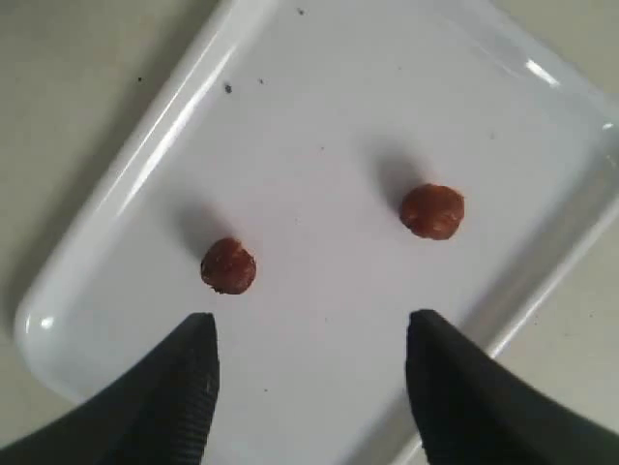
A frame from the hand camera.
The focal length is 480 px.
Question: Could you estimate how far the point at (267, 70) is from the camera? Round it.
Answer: About 22 centimetres

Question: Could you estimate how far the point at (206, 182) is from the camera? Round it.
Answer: About 22 centimetres

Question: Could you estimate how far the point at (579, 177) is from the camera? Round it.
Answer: About 22 centimetres

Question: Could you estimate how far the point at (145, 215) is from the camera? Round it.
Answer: About 23 centimetres

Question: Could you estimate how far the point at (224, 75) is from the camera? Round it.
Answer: About 22 centimetres

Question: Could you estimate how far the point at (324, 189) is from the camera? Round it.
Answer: About 22 centimetres

